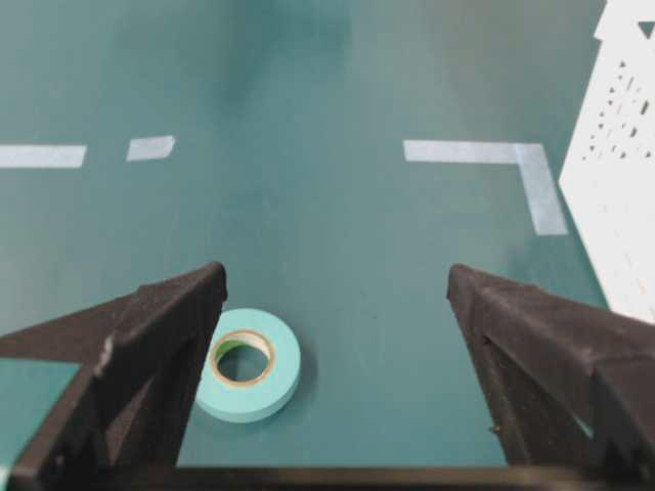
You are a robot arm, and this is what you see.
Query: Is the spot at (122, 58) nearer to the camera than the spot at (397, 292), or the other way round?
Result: The spot at (397, 292), it seems.
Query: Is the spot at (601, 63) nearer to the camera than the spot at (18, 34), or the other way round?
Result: The spot at (601, 63), it seems.
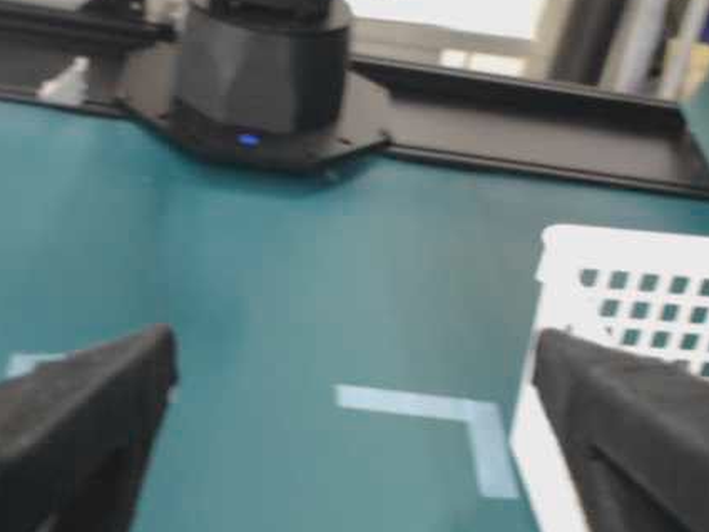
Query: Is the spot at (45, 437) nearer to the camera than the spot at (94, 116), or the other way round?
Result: The spot at (45, 437), it seems.
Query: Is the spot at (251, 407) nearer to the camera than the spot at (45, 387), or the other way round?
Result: The spot at (45, 387), it seems.
